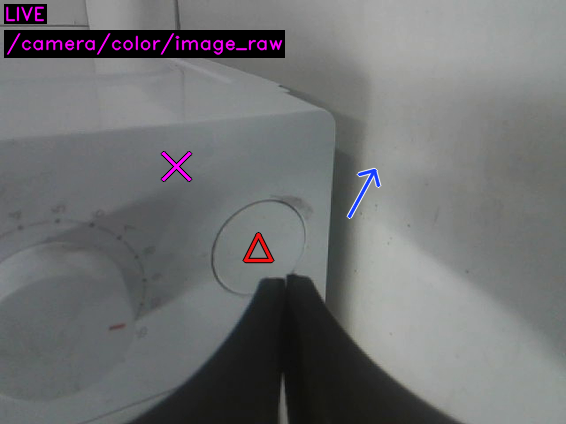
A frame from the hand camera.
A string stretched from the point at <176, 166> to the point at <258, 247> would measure 4.2 centimetres.
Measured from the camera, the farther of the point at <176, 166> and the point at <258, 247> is the point at <258, 247>.
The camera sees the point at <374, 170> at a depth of 16.4 centimetres.
